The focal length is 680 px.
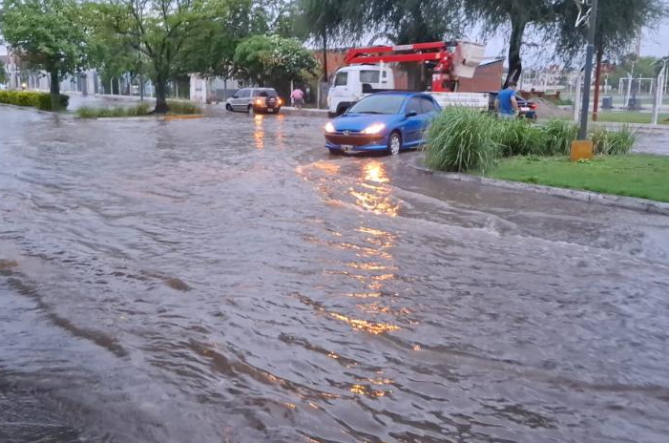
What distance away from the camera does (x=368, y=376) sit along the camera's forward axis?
4.55m

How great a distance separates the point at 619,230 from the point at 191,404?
6.64 metres

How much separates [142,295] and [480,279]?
3.20 metres

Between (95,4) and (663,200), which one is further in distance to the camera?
(95,4)

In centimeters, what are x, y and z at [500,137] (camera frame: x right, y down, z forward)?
(357, -179, 1467)

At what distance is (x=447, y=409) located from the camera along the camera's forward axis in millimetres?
4123

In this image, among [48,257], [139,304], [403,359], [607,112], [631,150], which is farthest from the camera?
[607,112]

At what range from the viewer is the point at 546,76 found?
58215 mm

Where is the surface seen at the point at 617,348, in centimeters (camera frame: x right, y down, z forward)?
(207, 93, 500)

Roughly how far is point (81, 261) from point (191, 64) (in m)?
45.9

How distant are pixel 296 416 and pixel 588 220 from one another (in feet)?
22.1

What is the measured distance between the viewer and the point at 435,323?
5.49m

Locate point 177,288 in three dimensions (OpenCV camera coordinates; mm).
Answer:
(-1450, 623, 6290)

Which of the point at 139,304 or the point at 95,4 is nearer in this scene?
the point at 139,304

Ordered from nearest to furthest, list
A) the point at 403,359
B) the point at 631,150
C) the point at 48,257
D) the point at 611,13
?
the point at 403,359 < the point at 48,257 < the point at 631,150 < the point at 611,13

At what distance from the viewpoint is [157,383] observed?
441 centimetres

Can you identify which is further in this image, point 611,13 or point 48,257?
point 611,13

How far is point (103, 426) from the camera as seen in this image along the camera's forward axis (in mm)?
3852

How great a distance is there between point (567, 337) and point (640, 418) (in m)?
1.19

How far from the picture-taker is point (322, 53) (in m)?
46.3

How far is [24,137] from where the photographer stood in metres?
22.0

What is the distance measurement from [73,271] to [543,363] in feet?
15.2

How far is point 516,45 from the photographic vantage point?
31.4m
